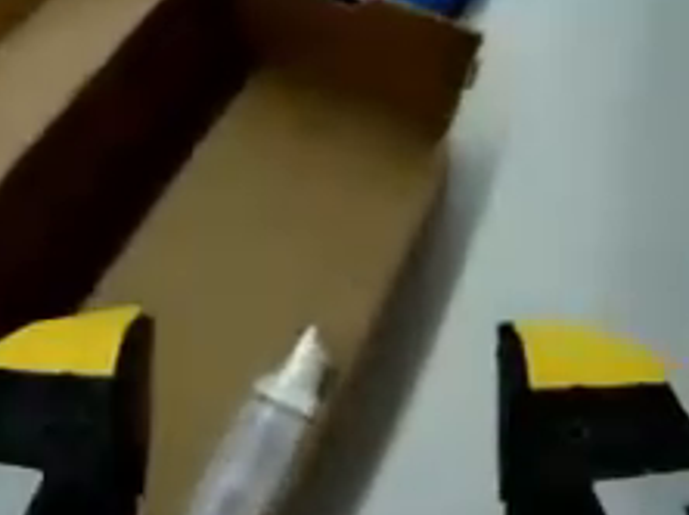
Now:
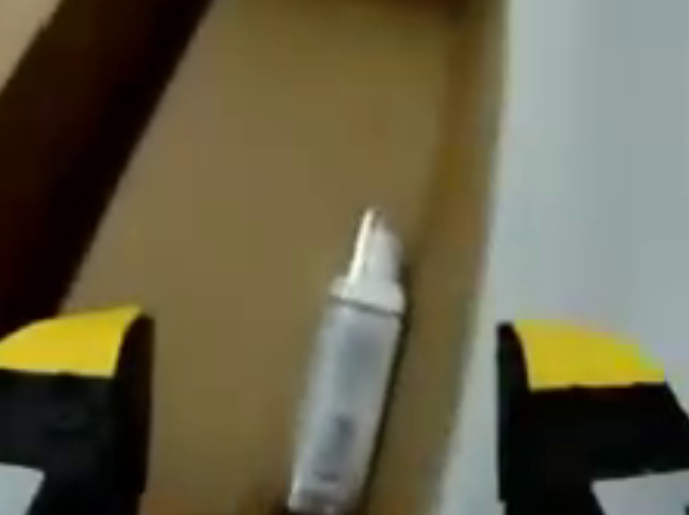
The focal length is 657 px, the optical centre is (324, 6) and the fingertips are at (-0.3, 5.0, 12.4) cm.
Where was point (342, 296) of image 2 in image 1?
[269, 394]
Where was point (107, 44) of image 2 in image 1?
[104, 150]
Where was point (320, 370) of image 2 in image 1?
[231, 453]
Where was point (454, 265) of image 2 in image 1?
[384, 375]
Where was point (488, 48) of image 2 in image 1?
[450, 182]
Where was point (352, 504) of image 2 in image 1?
out of view
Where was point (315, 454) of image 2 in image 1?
out of view
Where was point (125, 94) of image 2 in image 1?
[125, 190]
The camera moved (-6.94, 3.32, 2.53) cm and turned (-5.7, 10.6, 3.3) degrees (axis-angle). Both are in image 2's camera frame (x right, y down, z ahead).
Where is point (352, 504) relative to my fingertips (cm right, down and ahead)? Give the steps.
In image 1: out of view, so can't triangulate
Depth by eye ~ 16.8 cm
Right of the camera ~ 0.9 cm
Down from the camera ~ 16.1 cm
Offset = (right, down, depth) - fingertips = (0.9, 16.1, 16.8) - (-0.3, 5.0, 12.4) = (1.2, 11.1, 4.4) cm
Between the fingers? no
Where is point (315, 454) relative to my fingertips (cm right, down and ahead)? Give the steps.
In image 1: out of view, so can't triangulate
Depth by eye ~ 17.7 cm
Right of the camera ~ -0.3 cm
Down from the camera ~ 14.5 cm
Offset = (right, down, depth) - fingertips = (-0.3, 14.5, 17.7) - (-0.3, 5.0, 12.4) = (0.0, 9.5, 5.3) cm
Between the fingers? no
